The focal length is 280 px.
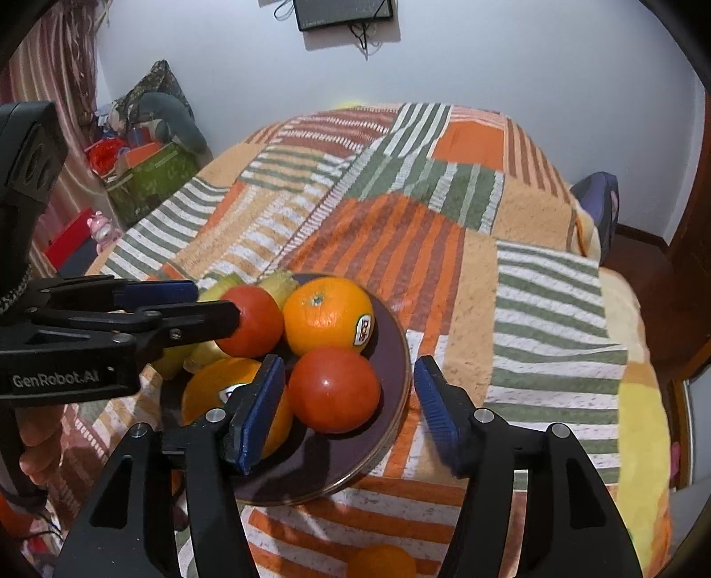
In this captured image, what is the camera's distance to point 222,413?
7.4 cm

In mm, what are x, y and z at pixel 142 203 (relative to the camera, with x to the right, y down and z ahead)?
(-1120, -464, 1089)

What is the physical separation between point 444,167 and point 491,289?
0.731ft

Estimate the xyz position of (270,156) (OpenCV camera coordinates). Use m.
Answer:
(-0.145, -0.228, 0.421)

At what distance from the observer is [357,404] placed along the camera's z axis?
0.427 feet

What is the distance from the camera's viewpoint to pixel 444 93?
923mm

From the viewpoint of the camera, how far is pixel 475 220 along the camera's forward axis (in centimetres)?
31.3

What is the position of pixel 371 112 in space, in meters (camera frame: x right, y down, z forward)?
(0.035, -0.365, 0.486)

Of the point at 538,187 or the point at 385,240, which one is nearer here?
the point at 385,240

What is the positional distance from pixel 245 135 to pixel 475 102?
3.796 ft

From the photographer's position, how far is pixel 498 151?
38.4 centimetres

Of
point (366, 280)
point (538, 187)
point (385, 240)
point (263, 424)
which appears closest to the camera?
point (263, 424)

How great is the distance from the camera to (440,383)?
3.75 inches

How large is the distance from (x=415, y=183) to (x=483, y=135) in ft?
0.779

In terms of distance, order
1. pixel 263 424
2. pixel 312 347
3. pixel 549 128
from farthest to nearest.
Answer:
1. pixel 549 128
2. pixel 312 347
3. pixel 263 424

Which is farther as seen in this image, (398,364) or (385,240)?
(385,240)

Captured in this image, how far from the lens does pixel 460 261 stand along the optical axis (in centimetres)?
24.1

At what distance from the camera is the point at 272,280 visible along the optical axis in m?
0.211

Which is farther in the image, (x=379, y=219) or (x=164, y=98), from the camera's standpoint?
(x=164, y=98)

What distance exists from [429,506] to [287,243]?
276mm

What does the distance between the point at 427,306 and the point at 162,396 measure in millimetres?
223

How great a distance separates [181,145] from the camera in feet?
3.832

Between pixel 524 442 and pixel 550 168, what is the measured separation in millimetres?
503
